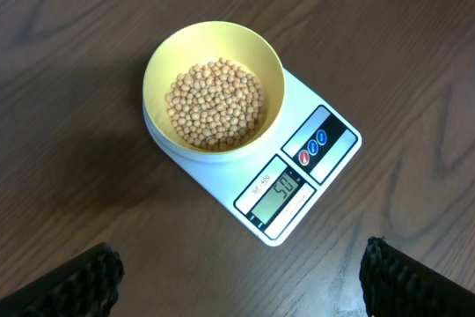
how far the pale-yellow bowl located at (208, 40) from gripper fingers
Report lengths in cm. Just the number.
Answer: 23.0
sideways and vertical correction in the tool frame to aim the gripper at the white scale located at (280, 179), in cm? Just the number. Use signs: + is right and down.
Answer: [3.7, 7.2]
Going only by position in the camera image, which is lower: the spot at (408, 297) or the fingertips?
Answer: the spot at (408, 297)
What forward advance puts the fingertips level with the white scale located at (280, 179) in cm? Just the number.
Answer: 17.8
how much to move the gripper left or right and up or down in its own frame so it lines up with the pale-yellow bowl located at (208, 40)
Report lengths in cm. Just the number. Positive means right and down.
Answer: [-3.3, -5.4]
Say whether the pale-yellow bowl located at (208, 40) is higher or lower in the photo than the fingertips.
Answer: higher
